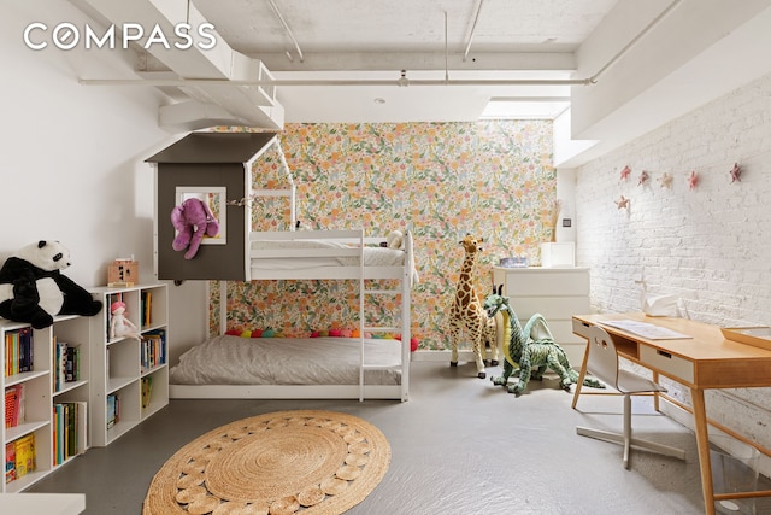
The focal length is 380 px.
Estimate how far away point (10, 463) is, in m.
2.221
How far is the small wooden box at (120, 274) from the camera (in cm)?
304.9
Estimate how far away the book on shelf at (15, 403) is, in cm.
227.3
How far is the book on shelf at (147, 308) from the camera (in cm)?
328.7
